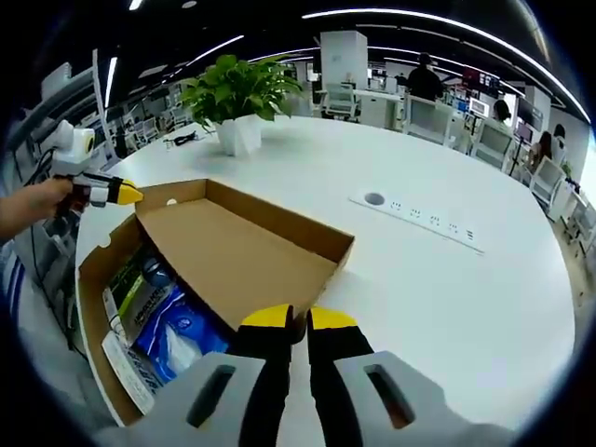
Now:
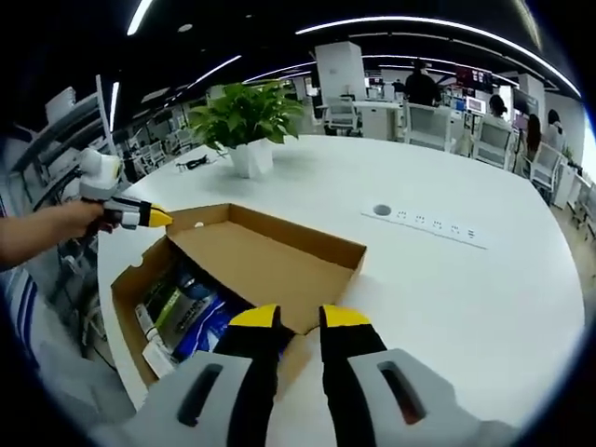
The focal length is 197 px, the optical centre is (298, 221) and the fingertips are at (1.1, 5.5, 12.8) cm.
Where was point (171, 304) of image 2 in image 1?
[134, 290]
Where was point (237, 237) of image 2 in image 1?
[212, 218]
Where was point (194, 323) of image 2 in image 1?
[152, 314]
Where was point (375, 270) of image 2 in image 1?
[361, 265]
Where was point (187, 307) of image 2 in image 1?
[148, 296]
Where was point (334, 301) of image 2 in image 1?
[315, 297]
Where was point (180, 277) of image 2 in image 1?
[145, 260]
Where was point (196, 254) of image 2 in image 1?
[158, 237]
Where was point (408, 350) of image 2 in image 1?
[396, 353]
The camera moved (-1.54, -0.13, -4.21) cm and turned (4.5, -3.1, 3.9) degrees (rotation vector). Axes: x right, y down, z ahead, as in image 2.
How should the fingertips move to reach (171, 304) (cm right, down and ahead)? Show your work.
Same point in image 1: (134, 290)
Lens distortion: too large to triangulate
Depth by eye ~ 23.0 cm
Right of the camera ~ -19.0 cm
Down from the camera ~ 12.4 cm
From the fingertips = (right, down, depth) - fingertips = (-19.0, 12.4, 23.0) - (1.1, 5.5, 12.8) = (-20.1, 6.9, 10.2) cm
Is that point where the fingertips would close? no
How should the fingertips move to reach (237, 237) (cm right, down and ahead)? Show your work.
Same point in image 1: (212, 218)
Lens distortion: too large to triangulate
Depth by eye ~ 33.8 cm
Right of the camera ~ -11.0 cm
Down from the camera ~ 3.0 cm
From the fingertips = (right, down, depth) - fingertips = (-11.0, 3.0, 33.8) - (1.1, 5.5, 12.8) = (-12.1, -2.5, 21.0) cm
Is that point where the fingertips would close? no
